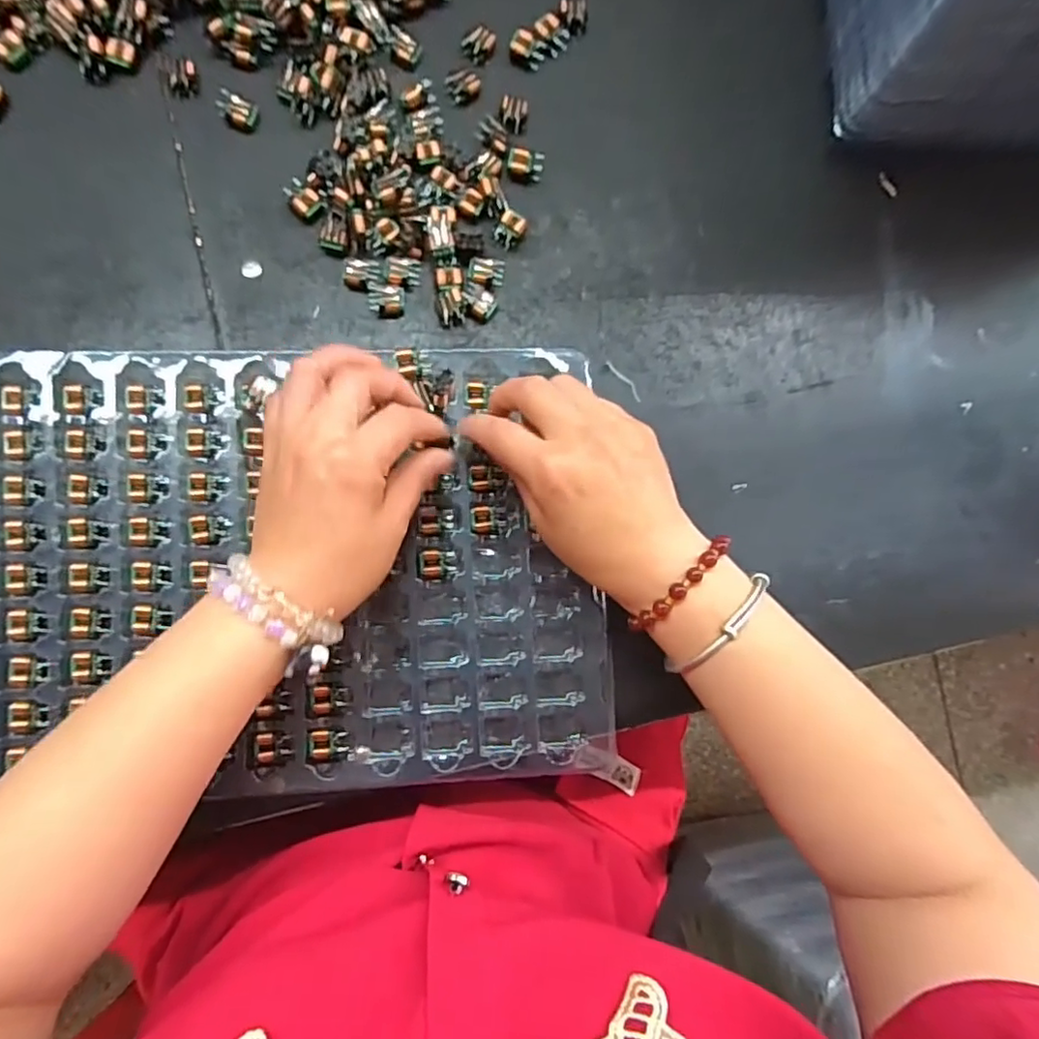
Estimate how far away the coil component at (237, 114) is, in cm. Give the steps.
Edges: (216, 101), (259, 123)
Actual size: about 2.7 cm
Size in the image = sqrt((259 - 216)^2 + (123 - 101)^2) = 48 px
Focal length: about 600 px
Distance from the camera = focal length * actual size / size in the image = 600 * 2.7 / 48 = 33.8 cm
